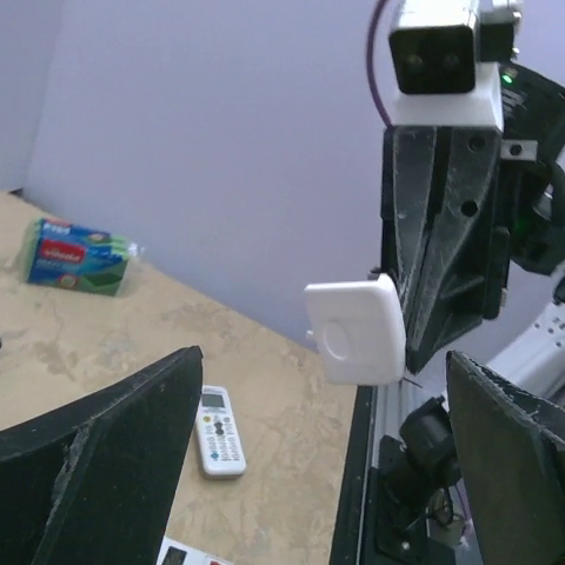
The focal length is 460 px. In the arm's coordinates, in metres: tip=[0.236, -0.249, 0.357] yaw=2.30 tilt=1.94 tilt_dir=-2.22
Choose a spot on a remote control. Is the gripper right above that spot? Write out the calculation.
Remote control: pixel (220, 450)
Where the gripper would land: below the image
Offset right in the image ~ 0.014 m
Offset up in the image ~ 0.273 m
Image right, in the arm's axes = (cos(yaw), sin(yaw)) = (cos(2.30), sin(2.30)) = (-0.666, 0.746)
Image up, in the arm's axes = (-sin(yaw), cos(yaw)) = (-0.746, -0.666)
Move = offset right * image right + offset up * image up = 0.014 * (-0.666, 0.746) + 0.273 * (-0.746, -0.666) = (-0.213, -0.171) m
New position = tip + move = (0.236, -0.249) + (-0.213, -0.171) = (0.023, -0.420) m
Distance to move = sqrt((-0.213)**2 + (-0.171)**2) = 0.273 m
Lined up (within 0.02 m)? 0.273 >= 0.02, so no
